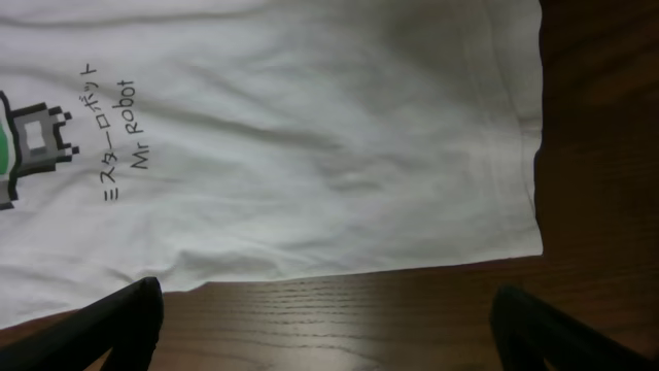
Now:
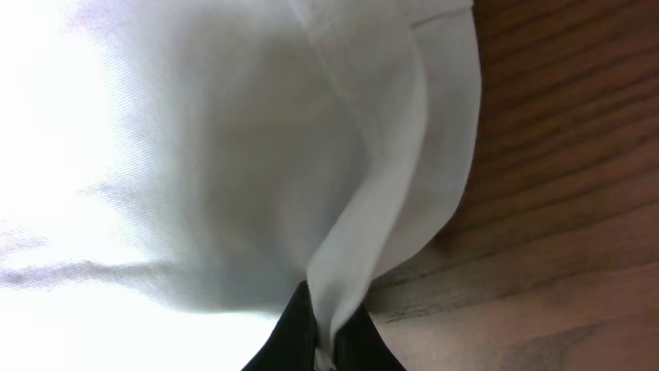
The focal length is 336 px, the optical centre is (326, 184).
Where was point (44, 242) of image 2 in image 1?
[284, 274]
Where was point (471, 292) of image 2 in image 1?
[440, 338]
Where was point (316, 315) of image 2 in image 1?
on the gripper
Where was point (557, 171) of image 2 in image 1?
[480, 301]
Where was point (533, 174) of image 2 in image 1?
[471, 299]
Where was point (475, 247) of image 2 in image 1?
[445, 320]
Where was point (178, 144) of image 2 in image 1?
[348, 254]
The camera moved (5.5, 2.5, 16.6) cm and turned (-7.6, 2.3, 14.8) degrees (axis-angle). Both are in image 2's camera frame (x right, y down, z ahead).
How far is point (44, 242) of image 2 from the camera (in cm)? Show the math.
In image 1: (284, 274)
Lens distortion: small
Without the rotation = (284, 274) rotated by (7.6, -2.3, -14.8) degrees = (290, 238)
Disparity in x = 290 - 44 = 246 px
Pixels from centre = 290 - 326 = -36 px
Depth = (focal length * move right - pixels from centre * move ahead) / disparity = (336 * 5.5 - (-36) * 16.6) / 246 = (1848 - (-597.6)) / 246 = 2445.6 / 246 = 9.9 cm
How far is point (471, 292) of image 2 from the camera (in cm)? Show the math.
In image 1: (440, 338)
Lens distortion: small
Without the rotation = (440, 338) rotated by (7.6, -2.3, -14.8) degrees = (449, 256)
Disparity in y = 256 - 292 = -36 px
Pixels from centre = 256 - 184 = 72 px
Depth = (focal length * move down - pixels from centre * move ahead) / disparity = (336 * 2.5 - 72 * 16.6) / (-36) = (840 - 1195.2) / (-36) = -355.2 / (-36) = 9.9 cm
